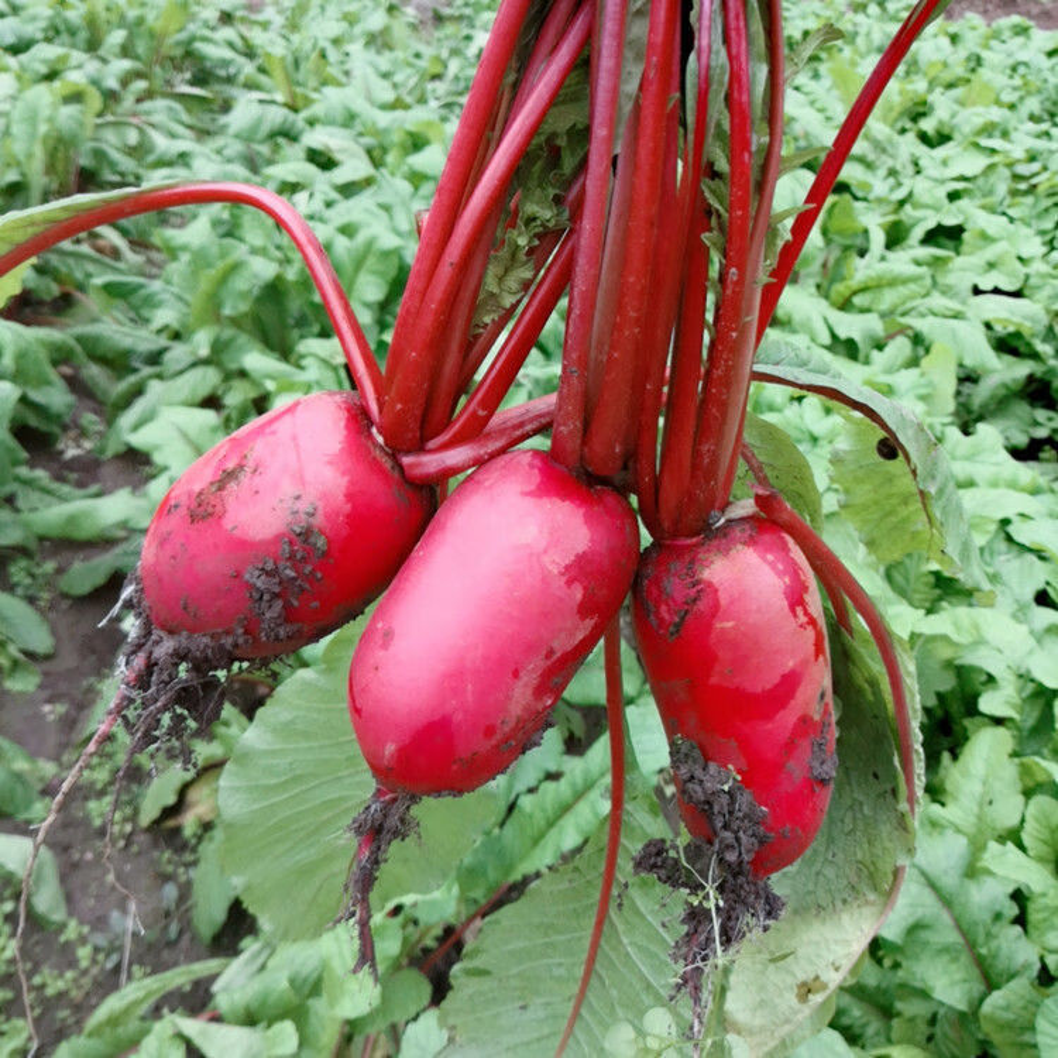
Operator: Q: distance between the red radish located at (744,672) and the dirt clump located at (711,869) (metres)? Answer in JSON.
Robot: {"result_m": 0.068}
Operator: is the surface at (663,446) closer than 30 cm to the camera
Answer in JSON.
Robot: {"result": false}
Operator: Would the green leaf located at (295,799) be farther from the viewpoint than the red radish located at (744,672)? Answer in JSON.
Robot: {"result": true}
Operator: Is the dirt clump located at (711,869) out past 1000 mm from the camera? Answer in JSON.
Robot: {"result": false}
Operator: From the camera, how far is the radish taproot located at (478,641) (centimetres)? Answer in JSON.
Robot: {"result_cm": 47.4}
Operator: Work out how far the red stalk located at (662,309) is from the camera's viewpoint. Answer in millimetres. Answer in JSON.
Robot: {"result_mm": 472}
